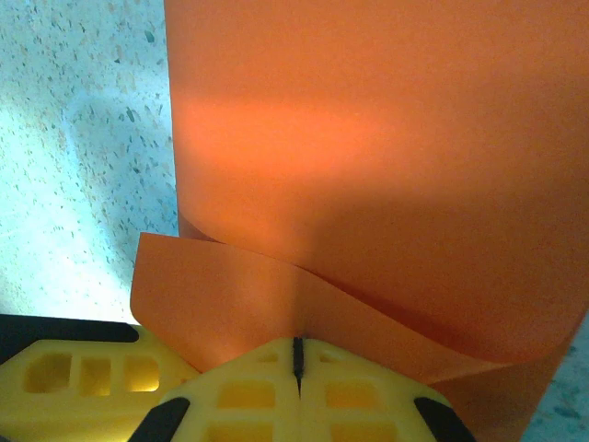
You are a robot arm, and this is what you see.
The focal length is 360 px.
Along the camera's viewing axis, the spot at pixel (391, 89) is 2.4 in out.
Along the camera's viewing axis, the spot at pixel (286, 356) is 3.1 in out.
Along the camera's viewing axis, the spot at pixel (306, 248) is 3.2 in out.
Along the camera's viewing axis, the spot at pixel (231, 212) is 3.7 in out.
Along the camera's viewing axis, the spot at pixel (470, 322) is 2.5 in out.
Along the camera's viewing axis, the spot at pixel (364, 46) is 2.4 in out.
